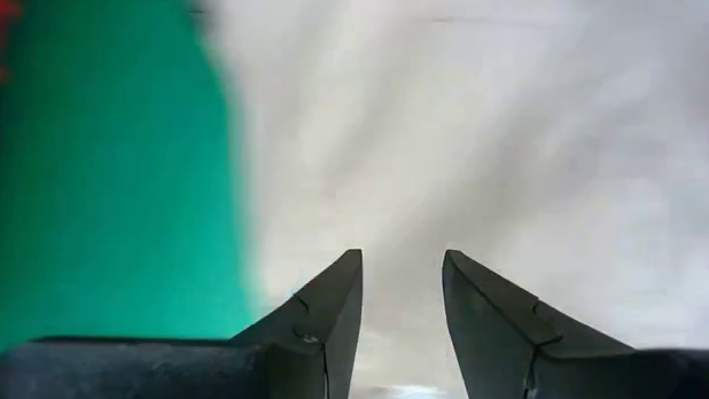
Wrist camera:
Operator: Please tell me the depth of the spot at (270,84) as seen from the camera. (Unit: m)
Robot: 0.188 m
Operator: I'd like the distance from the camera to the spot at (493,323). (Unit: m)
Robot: 0.070 m
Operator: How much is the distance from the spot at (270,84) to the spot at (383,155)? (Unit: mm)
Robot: 67 mm
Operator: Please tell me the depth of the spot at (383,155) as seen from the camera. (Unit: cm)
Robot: 18.6 cm
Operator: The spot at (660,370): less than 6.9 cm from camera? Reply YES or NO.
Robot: YES
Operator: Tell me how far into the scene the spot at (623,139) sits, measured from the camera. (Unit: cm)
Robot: 17.6 cm
